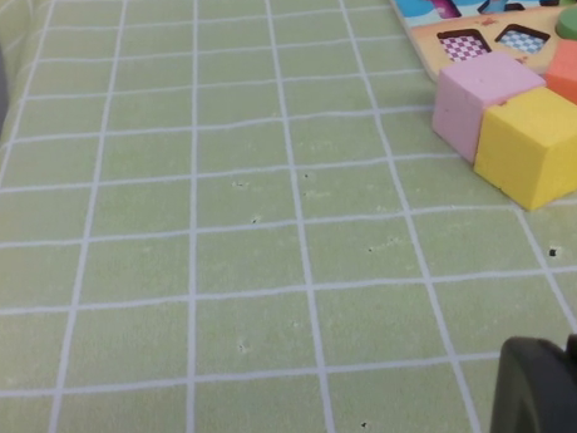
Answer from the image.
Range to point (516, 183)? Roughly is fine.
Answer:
368 millimeters
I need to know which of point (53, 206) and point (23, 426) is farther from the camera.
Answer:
point (53, 206)
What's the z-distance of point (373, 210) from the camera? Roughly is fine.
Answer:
369 millimeters
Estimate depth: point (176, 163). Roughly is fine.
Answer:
393 millimeters
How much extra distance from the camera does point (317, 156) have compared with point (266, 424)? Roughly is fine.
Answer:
124 millimeters
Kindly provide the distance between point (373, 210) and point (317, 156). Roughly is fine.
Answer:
50 millimeters
